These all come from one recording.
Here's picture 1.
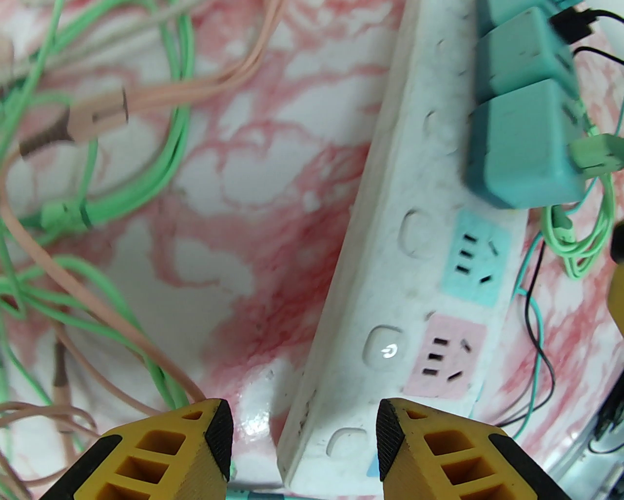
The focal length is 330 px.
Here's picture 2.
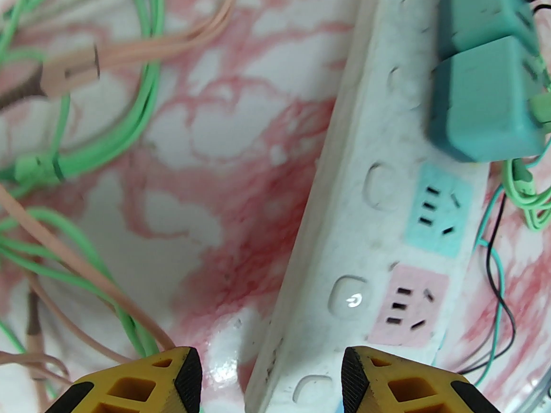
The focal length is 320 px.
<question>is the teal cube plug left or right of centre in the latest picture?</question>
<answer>right</answer>
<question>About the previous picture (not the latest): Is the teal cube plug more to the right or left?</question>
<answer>right</answer>
